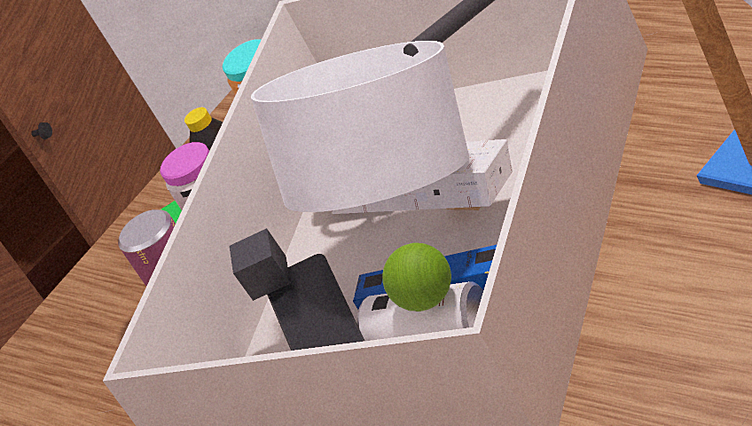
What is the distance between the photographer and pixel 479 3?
200.3cm

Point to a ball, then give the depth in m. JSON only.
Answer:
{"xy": [417, 277], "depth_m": 1.786}

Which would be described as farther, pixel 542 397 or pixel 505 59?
pixel 505 59

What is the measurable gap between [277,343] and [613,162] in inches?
15.95

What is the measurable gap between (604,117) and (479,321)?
1.373ft

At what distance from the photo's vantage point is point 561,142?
1.84m

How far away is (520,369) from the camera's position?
1.68 meters

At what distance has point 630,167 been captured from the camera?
197.4cm

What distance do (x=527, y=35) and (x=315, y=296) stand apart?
17.26 inches

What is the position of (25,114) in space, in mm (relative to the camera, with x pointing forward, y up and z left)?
(2926, 153, 548)

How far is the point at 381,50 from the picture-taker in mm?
1961

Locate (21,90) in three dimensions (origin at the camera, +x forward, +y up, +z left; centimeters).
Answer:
(293.2, 19.2, 55.4)

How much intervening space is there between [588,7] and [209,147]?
0.52m

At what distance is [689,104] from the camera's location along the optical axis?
201.0 cm

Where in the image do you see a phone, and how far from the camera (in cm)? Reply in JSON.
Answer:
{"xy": [314, 307], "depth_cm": 189.5}

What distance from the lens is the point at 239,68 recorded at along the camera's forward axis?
7.121ft

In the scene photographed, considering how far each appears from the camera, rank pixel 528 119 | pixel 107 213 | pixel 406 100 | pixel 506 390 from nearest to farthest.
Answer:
pixel 506 390, pixel 406 100, pixel 528 119, pixel 107 213

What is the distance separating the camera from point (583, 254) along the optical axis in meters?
1.85

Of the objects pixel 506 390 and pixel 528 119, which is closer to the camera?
pixel 506 390
